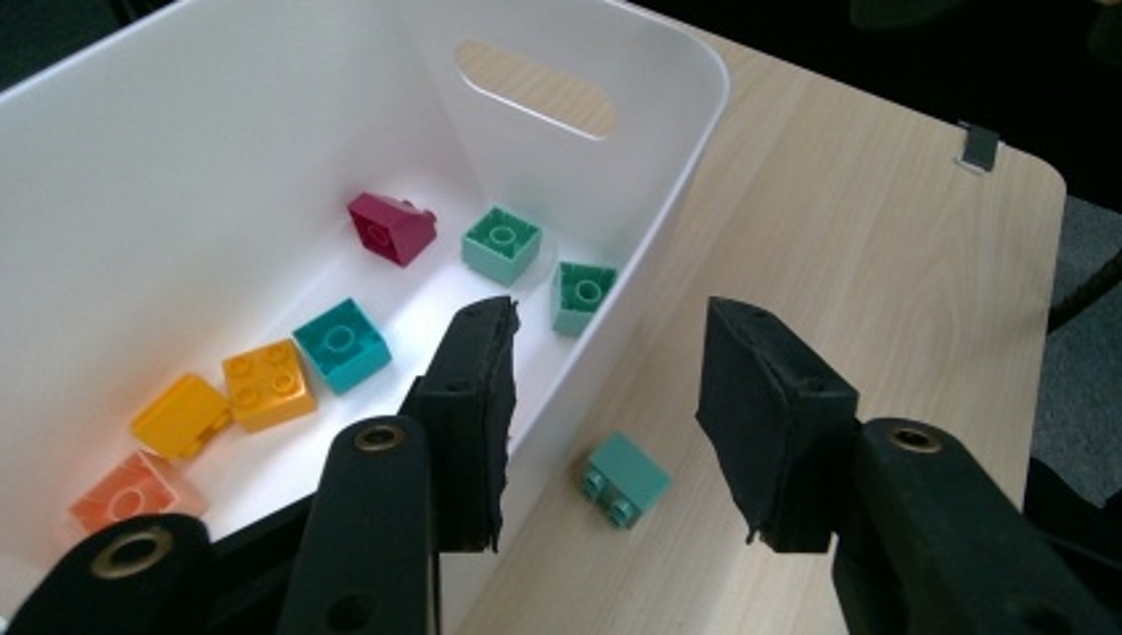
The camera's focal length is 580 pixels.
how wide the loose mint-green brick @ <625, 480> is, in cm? Maybe 3.2 cm.
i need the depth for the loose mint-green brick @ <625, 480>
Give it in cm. That's 23.6 cm.
